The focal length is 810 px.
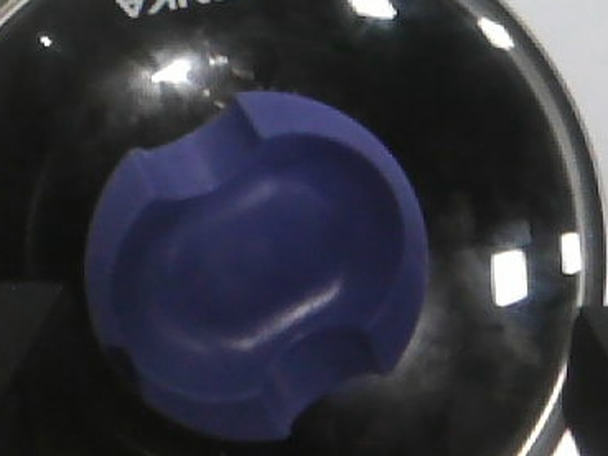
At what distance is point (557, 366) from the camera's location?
0.197 m

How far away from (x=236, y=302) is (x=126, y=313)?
0.064 ft

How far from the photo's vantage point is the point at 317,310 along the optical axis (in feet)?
0.493

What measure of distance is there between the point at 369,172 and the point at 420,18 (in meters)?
0.061

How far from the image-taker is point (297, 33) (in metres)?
0.186

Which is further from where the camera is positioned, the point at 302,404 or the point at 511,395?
the point at 511,395

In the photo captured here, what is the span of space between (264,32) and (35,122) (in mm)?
56

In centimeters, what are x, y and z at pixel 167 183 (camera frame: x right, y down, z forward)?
(-2.5, -0.8, 14.6)

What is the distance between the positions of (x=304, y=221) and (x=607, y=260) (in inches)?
3.44

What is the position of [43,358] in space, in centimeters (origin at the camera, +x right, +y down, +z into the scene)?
(-3.1, 1.5, 9.8)

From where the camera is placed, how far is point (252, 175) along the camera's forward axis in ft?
0.492

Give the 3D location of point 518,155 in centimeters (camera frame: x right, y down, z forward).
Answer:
(5.2, -1.7, 19.3)

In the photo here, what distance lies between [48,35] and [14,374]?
0.384 ft

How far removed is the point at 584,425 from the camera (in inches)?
4.10

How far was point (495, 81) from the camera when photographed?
192 millimetres

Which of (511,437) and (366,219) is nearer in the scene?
(366,219)

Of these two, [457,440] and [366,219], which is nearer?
[366,219]

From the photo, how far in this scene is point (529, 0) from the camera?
290mm

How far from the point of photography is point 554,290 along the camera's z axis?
0.194 m

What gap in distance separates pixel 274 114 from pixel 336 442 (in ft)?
0.267

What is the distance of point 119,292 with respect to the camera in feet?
0.471
